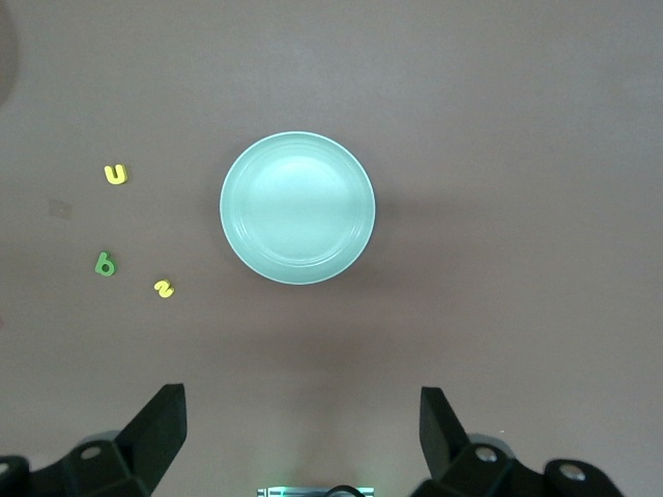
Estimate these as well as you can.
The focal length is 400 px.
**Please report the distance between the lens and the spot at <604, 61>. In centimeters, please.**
49.1

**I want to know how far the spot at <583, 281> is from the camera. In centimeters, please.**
57.1

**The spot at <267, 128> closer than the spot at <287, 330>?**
Yes.

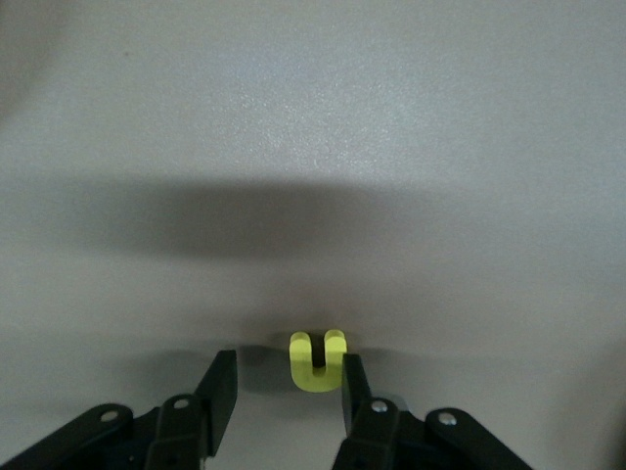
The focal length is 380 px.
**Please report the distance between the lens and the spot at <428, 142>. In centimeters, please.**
14.9

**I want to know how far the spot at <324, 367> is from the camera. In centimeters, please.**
16.2

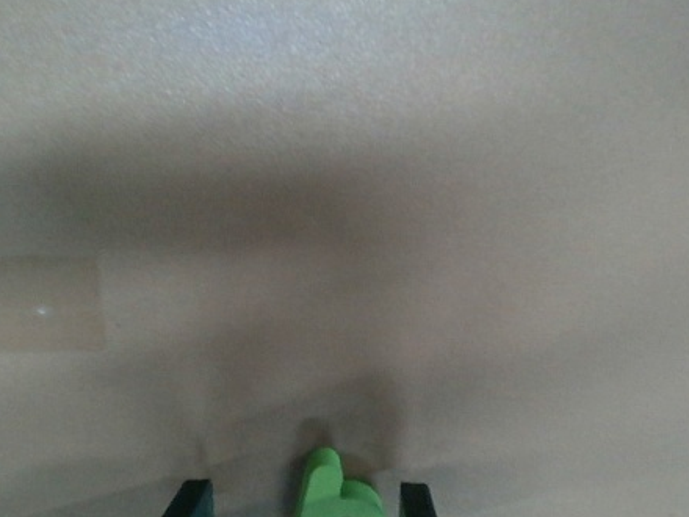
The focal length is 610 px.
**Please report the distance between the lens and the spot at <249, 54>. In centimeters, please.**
13.1

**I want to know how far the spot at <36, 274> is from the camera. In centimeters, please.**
13.9

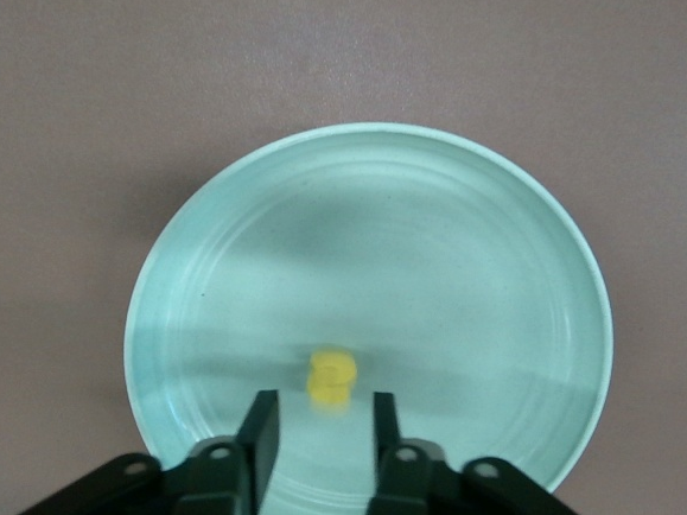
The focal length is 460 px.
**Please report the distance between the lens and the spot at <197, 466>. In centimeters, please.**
11.1

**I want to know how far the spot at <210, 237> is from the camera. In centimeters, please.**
18.6

